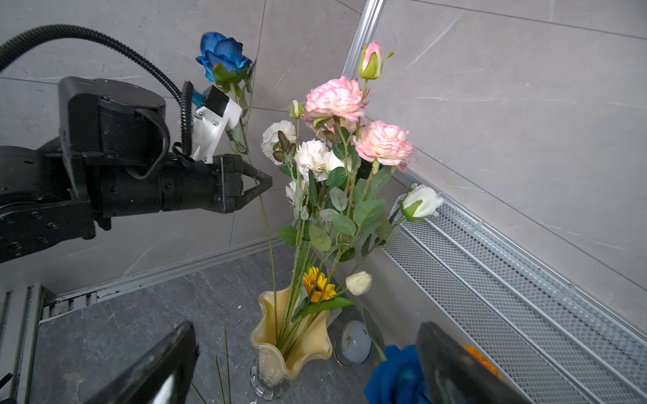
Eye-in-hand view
**Across and up/down, how far is the yellow vase from where the TCP is pointing? Answer in a sentence.**
Aiming the tool tip at the yellow vase without moving forward requires 4.2 cm to the left and 27.0 cm down.

**Across and up/down, how far is the large blue rose seen at <221, 49> from where the TCP is pointing? Answer in a sentence.**
Aiming the tool tip at the large blue rose seen at <221, 49> without moving forward requires 11.3 cm to the left and 12.1 cm up.

**How much further along its pointing direction must the tool tip go to reach the level of the large blue rose seen at <221, 49>? Answer in a sentence.**
The gripper's remaining advance to be level with the large blue rose seen at <221, 49> is 26.2 cm.

